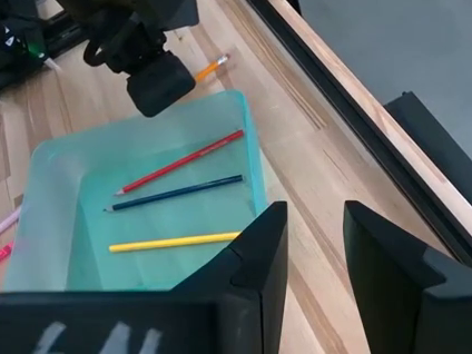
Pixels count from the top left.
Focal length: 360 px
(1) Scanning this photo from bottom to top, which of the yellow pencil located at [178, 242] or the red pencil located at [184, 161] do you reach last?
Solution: the red pencil
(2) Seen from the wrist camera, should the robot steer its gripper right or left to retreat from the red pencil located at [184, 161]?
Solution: right
